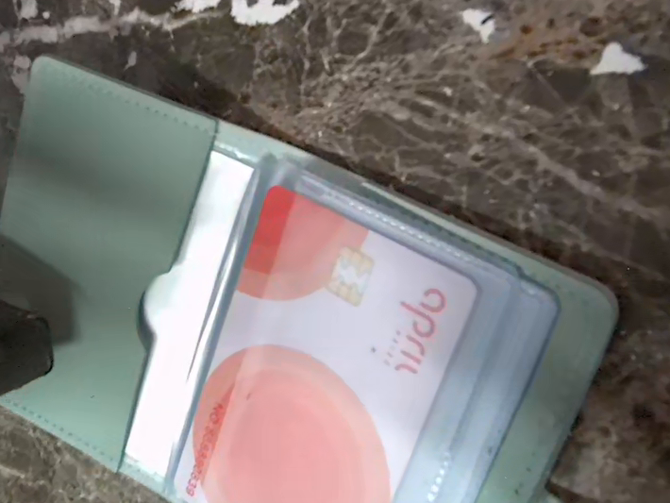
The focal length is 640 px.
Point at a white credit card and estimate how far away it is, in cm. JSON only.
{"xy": [326, 397], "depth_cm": 15.0}
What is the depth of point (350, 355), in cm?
14.7
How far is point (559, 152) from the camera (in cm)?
13.1
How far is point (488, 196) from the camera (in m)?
0.139
